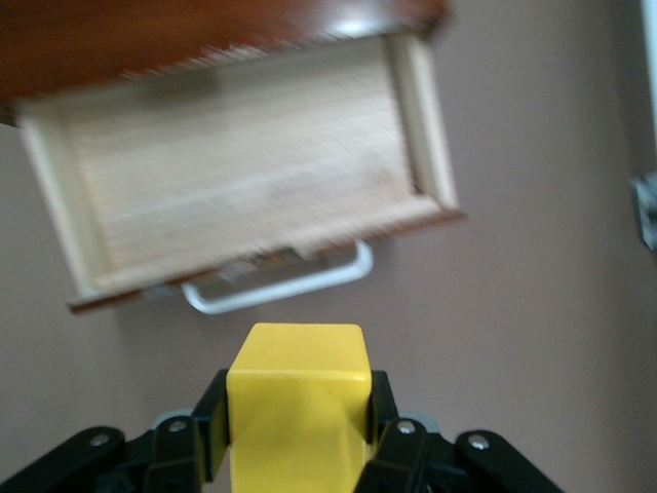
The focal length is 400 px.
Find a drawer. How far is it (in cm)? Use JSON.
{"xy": [306, 151], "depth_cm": 37.5}
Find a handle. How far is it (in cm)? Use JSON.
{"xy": [359, 267], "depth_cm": 38.9}
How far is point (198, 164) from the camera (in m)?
0.37
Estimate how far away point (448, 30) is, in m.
0.50
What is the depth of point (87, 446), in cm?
10.4
